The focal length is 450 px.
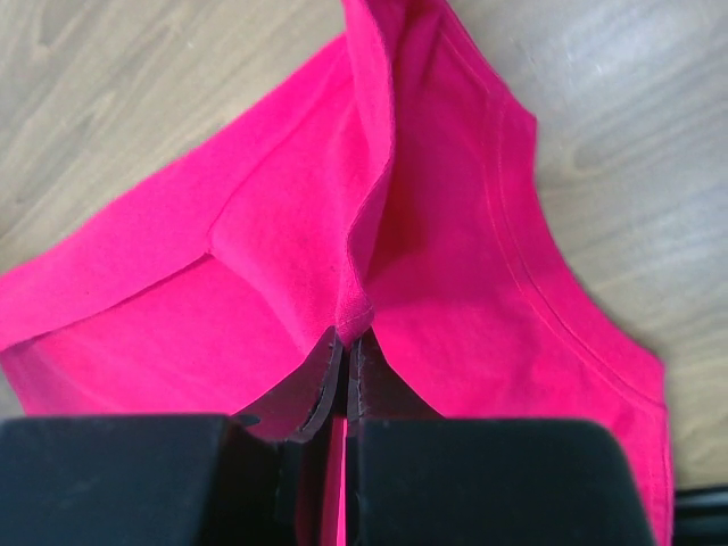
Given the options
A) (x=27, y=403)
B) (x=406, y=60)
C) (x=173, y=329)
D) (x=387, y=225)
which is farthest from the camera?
(x=27, y=403)

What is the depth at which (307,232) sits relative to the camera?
28.9 centimetres

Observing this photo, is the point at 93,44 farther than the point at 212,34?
Yes

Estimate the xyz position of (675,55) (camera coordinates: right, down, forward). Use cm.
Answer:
(13.7, -9.8, 19.7)

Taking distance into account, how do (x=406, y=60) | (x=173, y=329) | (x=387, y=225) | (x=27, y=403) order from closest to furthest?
(x=406, y=60), (x=387, y=225), (x=173, y=329), (x=27, y=403)

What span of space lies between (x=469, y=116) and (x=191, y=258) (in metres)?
0.226

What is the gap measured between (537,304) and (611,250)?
0.046m

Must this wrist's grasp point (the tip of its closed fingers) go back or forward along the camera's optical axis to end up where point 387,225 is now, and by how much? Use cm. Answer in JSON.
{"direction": "forward", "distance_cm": 11.0}

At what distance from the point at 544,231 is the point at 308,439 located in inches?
8.38

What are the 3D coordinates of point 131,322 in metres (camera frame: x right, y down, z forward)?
(-0.211, 0.041, 0.401)

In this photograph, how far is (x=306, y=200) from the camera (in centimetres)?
28.5

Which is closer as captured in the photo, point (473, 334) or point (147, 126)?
point (473, 334)

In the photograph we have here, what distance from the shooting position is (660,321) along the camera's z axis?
229mm

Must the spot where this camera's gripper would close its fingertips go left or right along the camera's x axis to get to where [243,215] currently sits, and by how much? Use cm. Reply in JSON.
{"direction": "left", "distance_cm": 7.7}

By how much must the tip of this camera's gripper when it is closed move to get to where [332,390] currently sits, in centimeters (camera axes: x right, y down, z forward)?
(-0.2, 0.4, -5.9)

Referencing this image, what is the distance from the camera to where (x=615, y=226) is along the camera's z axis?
0.740ft

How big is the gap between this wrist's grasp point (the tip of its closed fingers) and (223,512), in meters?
0.116

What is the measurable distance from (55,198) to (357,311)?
38.5 cm

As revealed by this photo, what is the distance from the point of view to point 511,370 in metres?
0.262

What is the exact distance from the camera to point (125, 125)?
0.338m

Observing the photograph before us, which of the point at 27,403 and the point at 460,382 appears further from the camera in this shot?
the point at 27,403

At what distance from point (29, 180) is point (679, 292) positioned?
1.663 feet

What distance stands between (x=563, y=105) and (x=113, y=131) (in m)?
0.321

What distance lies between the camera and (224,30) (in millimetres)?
283

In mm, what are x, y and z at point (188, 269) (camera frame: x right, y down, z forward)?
(-139, -6, 351)

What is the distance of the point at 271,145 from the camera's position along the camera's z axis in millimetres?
287

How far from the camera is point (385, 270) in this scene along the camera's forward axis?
268 millimetres
